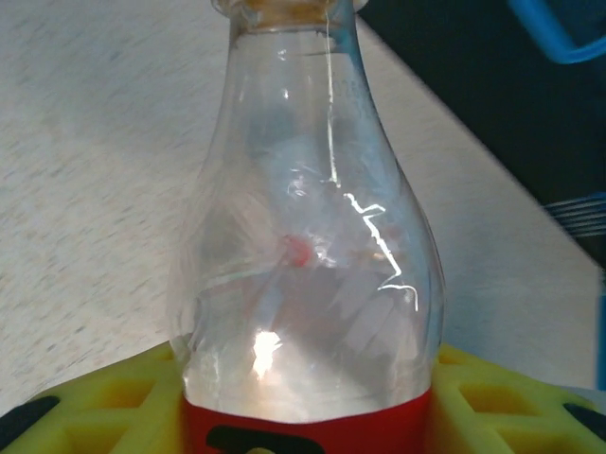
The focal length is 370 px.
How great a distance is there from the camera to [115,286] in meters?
0.273

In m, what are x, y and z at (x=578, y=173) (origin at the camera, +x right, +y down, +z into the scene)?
(0.425, -0.082, 0.563)

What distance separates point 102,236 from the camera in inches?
10.75

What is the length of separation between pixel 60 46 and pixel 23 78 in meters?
0.037

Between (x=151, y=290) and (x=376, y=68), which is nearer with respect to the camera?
(x=151, y=290)

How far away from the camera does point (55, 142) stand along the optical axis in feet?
0.872

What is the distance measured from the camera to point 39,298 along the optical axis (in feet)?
0.810

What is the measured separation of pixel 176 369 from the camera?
0.074 metres

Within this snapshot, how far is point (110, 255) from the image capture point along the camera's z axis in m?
0.274

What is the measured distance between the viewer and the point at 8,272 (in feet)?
0.788

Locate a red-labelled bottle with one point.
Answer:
(303, 237)

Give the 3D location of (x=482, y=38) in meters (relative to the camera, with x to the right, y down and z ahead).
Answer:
(0.214, -0.224, 0.435)

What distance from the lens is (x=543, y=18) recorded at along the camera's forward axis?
0.395 metres

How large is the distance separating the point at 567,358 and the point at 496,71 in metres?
0.492

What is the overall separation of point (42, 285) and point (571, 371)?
0.761m

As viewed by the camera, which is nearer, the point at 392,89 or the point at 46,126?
the point at 46,126

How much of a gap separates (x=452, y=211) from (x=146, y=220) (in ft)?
1.290

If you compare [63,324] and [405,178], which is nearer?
[63,324]
